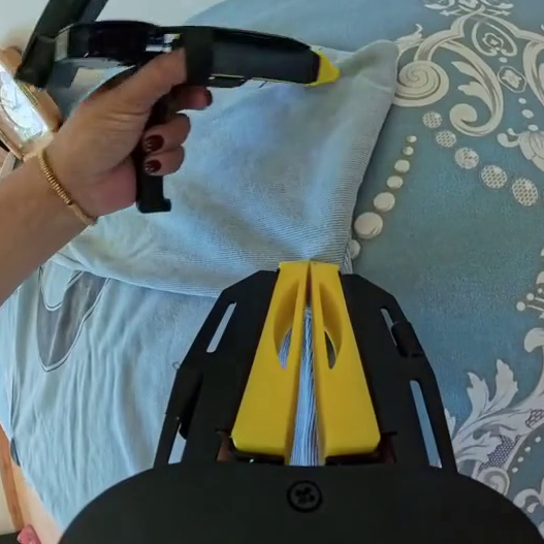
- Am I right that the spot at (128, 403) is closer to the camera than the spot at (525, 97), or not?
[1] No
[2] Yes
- [1]
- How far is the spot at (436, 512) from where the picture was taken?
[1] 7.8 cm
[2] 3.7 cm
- [2]
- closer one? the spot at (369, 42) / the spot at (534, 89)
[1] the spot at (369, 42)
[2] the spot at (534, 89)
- [2]
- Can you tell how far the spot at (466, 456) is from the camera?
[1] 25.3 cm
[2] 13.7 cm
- [2]
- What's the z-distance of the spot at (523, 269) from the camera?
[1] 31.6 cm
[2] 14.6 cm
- [2]
